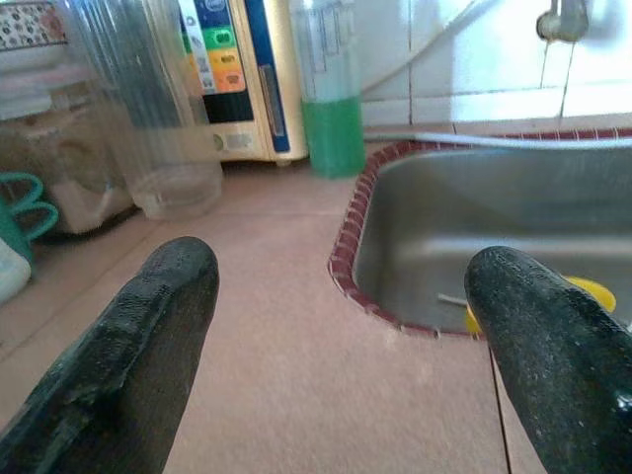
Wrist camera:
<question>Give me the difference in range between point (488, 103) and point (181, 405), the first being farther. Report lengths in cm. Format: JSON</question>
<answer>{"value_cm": 44}</answer>
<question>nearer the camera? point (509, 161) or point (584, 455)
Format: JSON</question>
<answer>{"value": "point (584, 455)"}</answer>
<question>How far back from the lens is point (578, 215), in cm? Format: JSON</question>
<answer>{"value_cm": 48}</answer>
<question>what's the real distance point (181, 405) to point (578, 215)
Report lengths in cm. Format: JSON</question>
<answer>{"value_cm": 52}</answer>
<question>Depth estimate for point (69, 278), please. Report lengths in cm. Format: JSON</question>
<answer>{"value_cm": 32}</answer>
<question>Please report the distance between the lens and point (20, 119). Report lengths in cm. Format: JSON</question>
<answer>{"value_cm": 32}</answer>
